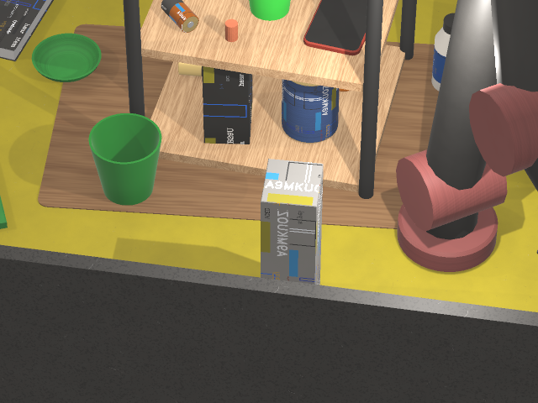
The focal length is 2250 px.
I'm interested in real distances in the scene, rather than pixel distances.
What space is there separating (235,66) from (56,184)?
29.7 cm

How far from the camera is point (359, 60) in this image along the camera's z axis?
2.784 meters

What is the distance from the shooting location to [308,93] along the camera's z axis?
112.74 inches

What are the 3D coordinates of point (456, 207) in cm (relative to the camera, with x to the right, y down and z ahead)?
(22.7, 0.8, 272.3)

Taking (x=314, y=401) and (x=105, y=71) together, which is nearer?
(x=314, y=401)

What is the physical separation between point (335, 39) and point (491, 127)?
19.16 inches

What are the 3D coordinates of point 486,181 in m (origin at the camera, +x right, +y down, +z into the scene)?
(0.263, -0.024, 2.727)

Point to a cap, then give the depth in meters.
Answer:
[231,30], 2.792 meters

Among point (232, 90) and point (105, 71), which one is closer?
point (232, 90)

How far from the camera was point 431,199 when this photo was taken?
2.703 meters

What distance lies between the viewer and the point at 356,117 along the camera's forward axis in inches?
116.82

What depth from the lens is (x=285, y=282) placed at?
2.519 m

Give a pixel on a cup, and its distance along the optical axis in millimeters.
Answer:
[126,156], 2900 millimeters

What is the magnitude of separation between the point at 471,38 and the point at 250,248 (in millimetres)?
474

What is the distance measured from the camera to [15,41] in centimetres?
306.1

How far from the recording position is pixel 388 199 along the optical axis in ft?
9.451

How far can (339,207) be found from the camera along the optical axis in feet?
9.416

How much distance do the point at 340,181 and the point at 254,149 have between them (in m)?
0.126

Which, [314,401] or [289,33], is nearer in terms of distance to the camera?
[314,401]
